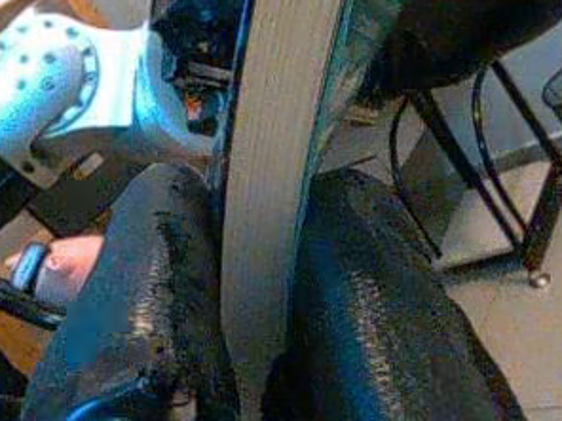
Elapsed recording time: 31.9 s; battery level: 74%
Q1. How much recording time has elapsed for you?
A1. The elapsed recording time is 31.9 s.

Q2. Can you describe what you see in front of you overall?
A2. A thick book stands upright between a person's knees, with its page edges facing you. The person wears dark, worn-looking trousers. A pale object with round holes is at the upper left, and dark furniture legs stand on a tiled floor at the right.

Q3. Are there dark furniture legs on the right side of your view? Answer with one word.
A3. Yes

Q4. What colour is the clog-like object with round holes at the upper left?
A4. It is white with a bluish tint.

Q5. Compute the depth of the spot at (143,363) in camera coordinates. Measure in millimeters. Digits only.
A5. 59

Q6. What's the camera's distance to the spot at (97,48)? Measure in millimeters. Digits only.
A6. 301

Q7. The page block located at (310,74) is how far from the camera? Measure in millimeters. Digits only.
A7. 64

